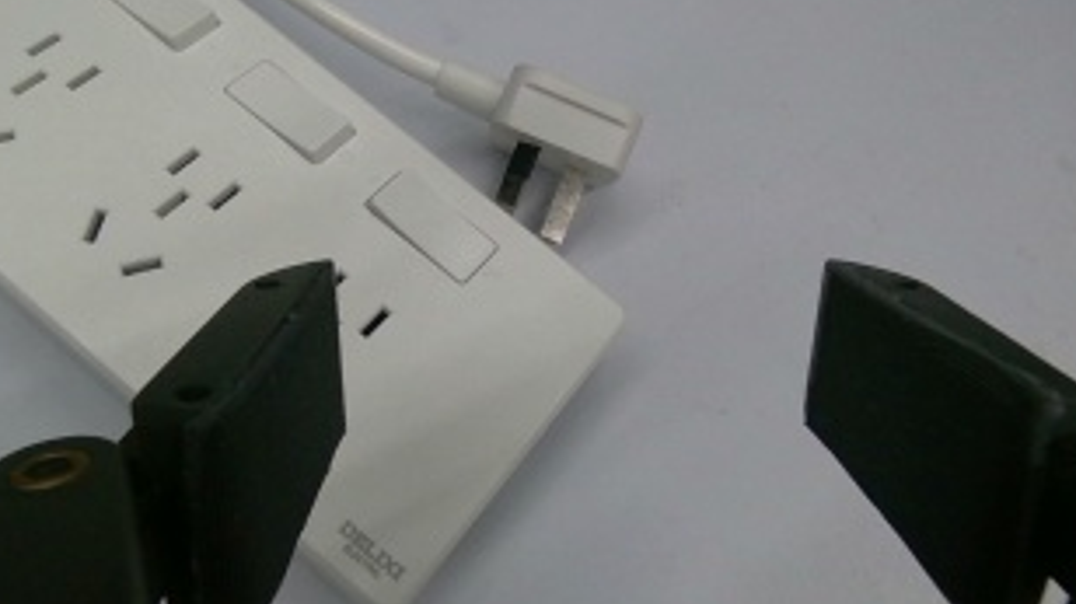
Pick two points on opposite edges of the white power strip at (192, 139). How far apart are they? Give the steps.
Actual size ~ 8.6 cm
Endpoints: (41, 316), (282, 35)
Size in the image = sqrt((282 - 41)**2 + (316 - 35)**2) = 370 px
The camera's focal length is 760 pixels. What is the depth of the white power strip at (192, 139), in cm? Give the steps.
Depth = focal length * actual size / size in the image = 760 * 8.6 / 370 = 17.7 cm
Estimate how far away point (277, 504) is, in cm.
8.1
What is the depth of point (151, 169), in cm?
16.6
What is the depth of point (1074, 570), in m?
0.071
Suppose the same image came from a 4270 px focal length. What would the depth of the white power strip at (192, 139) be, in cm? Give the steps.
Depth = focal length * actual size / size in the image = 4270 * 8.6 / 370 = 99.2 cm
